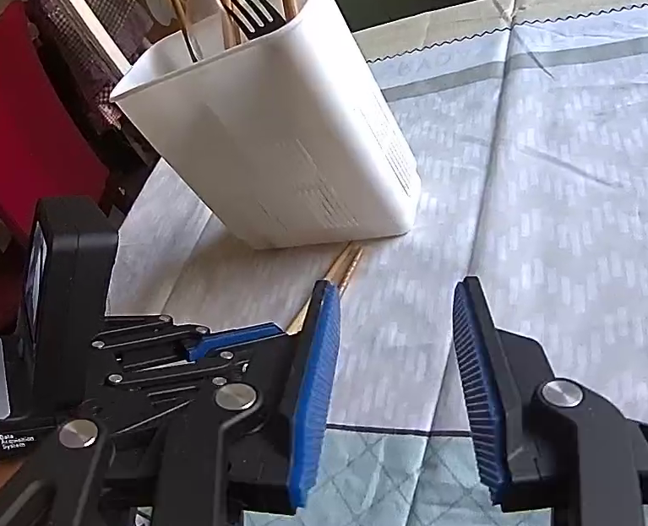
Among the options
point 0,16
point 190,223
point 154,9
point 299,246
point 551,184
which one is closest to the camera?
point 551,184

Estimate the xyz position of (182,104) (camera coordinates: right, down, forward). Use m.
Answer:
(-0.079, -0.084, 0.269)

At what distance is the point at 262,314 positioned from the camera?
0.35 m

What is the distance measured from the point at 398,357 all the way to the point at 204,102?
171mm

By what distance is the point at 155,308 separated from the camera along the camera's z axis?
0.41 m

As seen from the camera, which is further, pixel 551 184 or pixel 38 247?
pixel 551 184

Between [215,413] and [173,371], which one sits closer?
[215,413]

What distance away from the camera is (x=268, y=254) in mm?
381

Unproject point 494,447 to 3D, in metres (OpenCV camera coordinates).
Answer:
(0.026, 0.031, 0.077)

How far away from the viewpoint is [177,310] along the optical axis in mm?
396

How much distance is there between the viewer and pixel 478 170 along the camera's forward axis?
1.071ft

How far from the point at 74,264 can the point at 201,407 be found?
5.30 inches

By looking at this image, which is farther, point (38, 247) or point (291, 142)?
point (291, 142)

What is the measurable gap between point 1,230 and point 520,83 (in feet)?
7.96

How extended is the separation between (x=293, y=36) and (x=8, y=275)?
4.505ft

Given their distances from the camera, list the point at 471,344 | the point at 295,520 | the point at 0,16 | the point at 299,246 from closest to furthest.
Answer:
the point at 471,344 → the point at 295,520 → the point at 299,246 → the point at 0,16

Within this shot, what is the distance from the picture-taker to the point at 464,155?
13.47 inches

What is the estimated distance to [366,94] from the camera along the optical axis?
0.896 ft

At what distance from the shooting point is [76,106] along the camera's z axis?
1.45 meters

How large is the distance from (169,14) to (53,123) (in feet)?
1.36

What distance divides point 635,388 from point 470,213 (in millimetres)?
151

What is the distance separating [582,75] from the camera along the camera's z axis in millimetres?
326

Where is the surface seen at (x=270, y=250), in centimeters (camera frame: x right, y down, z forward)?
(-3.9, -0.9, 38.2)
